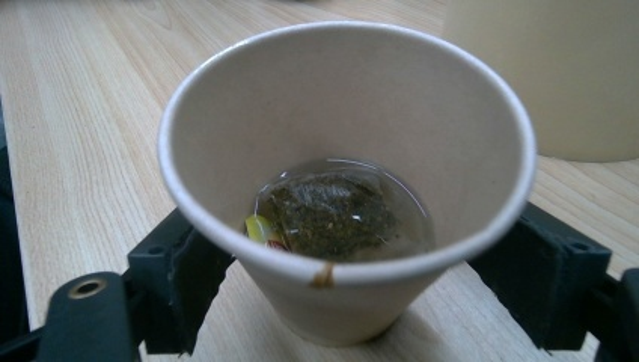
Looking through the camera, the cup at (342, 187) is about 0.097 m away.
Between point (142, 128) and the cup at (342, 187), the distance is 0.148 m.
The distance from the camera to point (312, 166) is 0.101 m.
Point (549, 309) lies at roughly 0.065 m from the camera.
